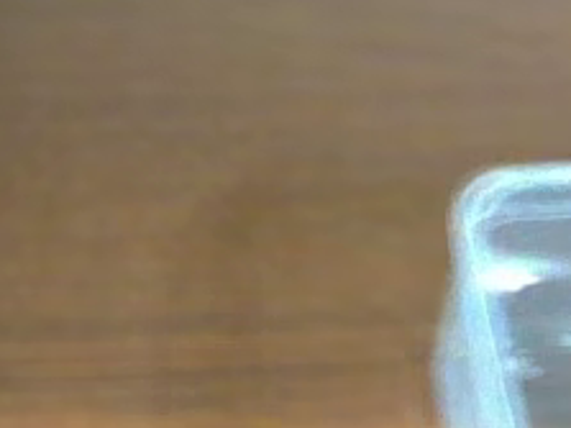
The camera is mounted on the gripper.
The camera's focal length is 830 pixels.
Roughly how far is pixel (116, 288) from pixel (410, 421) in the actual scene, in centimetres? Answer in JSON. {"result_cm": 13.4}
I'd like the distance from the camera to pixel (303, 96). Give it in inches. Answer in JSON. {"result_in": 17.2}
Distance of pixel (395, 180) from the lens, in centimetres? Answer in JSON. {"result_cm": 40.6}
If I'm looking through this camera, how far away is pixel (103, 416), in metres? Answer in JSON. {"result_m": 0.326}
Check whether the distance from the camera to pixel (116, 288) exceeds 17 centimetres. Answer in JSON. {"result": true}
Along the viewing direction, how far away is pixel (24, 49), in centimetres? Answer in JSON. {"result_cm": 45.1}
